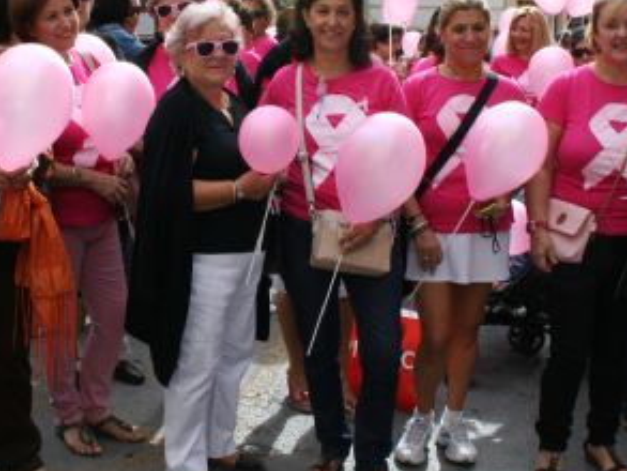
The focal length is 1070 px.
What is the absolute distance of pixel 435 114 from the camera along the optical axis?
388 centimetres

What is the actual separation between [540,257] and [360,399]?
790 millimetres

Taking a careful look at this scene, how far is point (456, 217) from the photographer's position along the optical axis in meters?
3.89

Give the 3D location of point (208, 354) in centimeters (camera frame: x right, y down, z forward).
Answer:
(-36, 40, 363)

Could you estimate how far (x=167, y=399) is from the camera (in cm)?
371

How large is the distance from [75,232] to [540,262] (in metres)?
1.68

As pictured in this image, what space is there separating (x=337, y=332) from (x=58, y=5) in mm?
1535

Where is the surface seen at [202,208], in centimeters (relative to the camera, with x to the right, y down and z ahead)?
(-36, -9, 347)

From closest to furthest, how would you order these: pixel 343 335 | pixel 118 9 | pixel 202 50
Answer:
pixel 202 50
pixel 343 335
pixel 118 9

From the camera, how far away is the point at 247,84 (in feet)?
12.9

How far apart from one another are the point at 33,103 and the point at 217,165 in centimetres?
66

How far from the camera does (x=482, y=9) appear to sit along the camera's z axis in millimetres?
3835

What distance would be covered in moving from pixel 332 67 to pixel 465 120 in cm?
55

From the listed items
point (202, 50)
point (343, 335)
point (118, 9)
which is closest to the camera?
point (202, 50)

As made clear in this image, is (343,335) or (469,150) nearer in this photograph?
(469,150)

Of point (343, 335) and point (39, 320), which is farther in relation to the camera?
point (343, 335)

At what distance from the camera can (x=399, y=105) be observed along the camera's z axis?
11.9 ft

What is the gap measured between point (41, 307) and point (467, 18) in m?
1.80

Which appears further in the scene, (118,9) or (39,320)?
(118,9)

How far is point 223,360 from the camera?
12.3 feet

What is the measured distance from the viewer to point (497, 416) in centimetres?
465

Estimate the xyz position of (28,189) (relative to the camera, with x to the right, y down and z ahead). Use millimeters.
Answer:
(-933, -150, 3450)

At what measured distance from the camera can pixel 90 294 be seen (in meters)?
4.12
